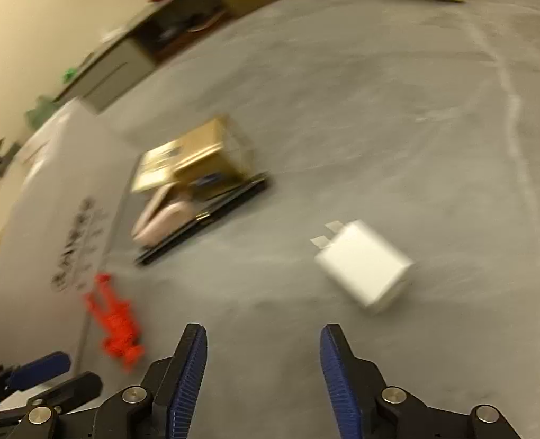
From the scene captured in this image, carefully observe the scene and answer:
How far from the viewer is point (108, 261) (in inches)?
12.49

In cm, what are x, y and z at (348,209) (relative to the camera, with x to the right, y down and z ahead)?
(5.0, -0.7, 20.6)

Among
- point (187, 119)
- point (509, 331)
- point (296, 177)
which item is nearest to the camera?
point (509, 331)

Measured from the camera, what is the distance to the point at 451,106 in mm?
205

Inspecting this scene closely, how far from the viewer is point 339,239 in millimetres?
175

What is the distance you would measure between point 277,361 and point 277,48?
349 millimetres

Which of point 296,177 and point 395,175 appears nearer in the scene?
point 395,175

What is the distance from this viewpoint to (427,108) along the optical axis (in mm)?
214

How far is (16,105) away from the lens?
5.799 ft

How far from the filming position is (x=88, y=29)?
1.484 m

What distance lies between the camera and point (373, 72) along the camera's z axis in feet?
0.858

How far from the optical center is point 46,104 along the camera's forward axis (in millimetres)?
1732

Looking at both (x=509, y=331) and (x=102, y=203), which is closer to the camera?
(x=509, y=331)

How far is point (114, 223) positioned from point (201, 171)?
0.525 feet

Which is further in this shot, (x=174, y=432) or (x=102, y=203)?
(x=102, y=203)

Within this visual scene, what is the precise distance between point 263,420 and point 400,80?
0.270 metres

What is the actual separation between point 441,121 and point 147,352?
0.923 ft

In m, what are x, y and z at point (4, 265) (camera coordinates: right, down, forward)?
(-0.231, 0.034, 0.213)

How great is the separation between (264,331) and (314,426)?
6.6cm

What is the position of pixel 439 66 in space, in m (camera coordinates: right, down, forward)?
(0.143, -0.132, 0.229)

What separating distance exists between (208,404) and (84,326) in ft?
0.583

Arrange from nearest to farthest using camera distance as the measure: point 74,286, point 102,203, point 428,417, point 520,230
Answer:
point 428,417 → point 520,230 → point 74,286 → point 102,203

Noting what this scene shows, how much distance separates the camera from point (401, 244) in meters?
0.177
